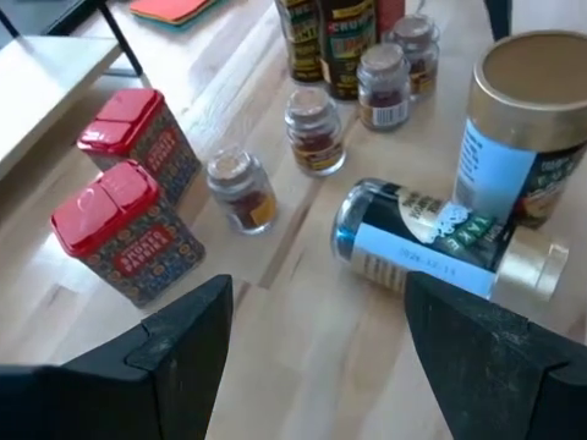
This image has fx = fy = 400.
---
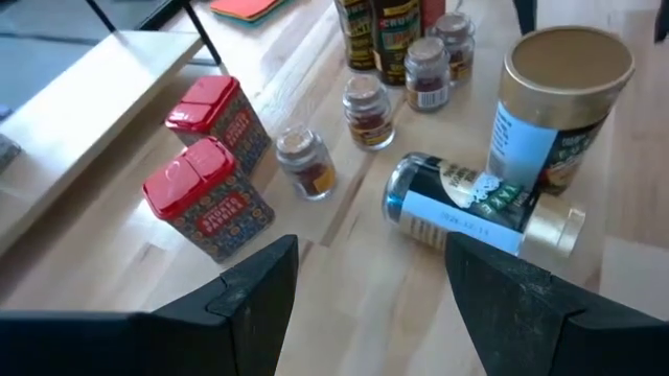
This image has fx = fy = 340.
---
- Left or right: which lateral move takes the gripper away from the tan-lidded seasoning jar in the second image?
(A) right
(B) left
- (B) left
